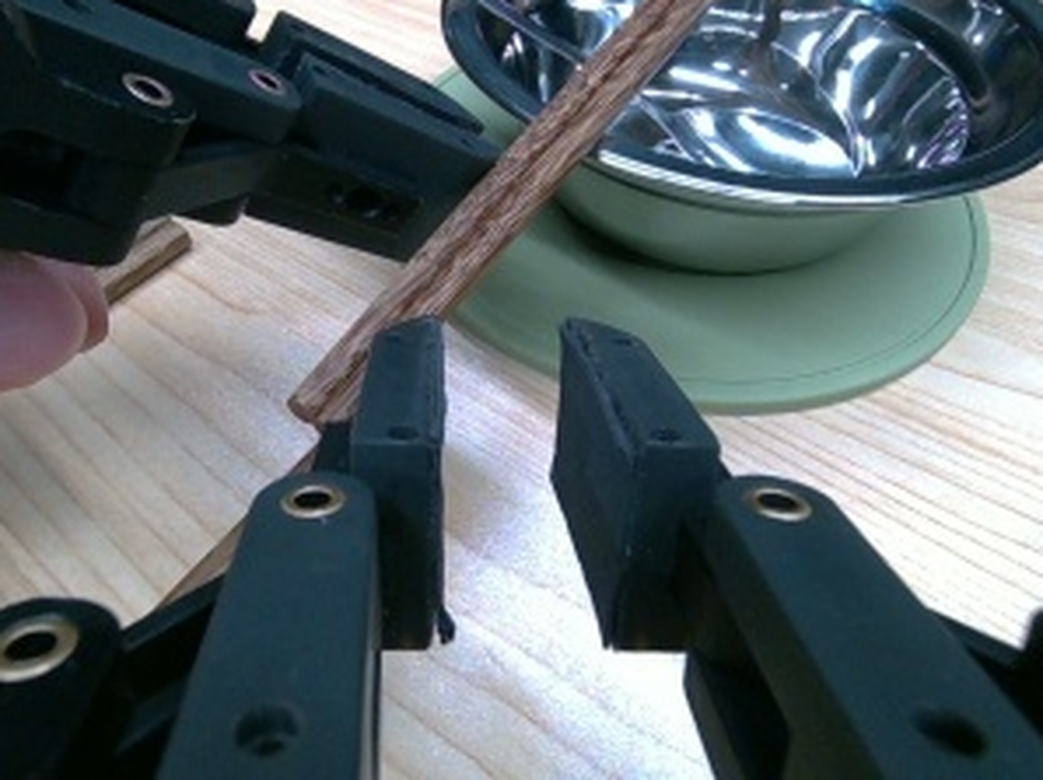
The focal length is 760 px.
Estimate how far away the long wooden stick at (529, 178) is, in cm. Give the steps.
True span ≈ 1.1 cm
Edge pixels: (501, 154), (551, 198)
Span in pixels = sqrt((551 - 501)^2 + (198 - 154)^2) = 67 px
Depth = focal length * true span / span in pixels = 760 * 1.1 / 67 = 12.5 cm
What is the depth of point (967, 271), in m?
0.185
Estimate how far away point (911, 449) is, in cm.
15.8
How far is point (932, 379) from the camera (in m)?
0.170
